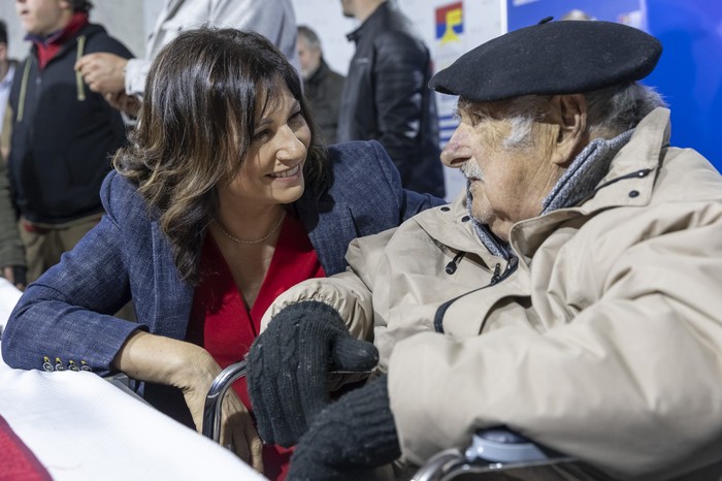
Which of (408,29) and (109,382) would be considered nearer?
(109,382)

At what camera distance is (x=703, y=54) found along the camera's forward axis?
8.61 feet

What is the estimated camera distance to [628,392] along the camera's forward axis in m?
0.98

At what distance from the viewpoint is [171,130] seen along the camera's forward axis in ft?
6.02

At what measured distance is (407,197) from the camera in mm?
2057

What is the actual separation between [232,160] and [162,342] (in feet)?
1.40

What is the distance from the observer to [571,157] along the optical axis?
1.45 metres

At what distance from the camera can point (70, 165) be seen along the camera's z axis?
11.3 feet

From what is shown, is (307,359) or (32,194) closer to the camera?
(307,359)

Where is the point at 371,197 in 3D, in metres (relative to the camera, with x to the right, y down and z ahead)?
(0.03, -0.10, 1.99)

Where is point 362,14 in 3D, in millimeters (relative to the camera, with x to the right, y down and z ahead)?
(7, -1054, 3838)

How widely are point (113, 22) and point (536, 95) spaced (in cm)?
639

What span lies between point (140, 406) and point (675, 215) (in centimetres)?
85

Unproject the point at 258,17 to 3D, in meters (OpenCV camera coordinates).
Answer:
(-0.32, -0.70, 2.56)

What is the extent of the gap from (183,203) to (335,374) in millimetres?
569

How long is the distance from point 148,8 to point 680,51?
5.59m

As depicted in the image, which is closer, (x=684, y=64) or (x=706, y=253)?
(x=706, y=253)

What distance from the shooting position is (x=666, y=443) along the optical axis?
1015 millimetres

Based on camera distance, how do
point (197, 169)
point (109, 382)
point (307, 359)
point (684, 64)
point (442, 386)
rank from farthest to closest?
point (684, 64) > point (197, 169) > point (109, 382) > point (307, 359) > point (442, 386)

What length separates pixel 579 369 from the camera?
989 millimetres

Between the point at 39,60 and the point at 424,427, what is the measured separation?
3.08 metres

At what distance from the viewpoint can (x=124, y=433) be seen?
1200 millimetres

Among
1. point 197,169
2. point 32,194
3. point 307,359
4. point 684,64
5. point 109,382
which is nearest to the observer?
point 307,359
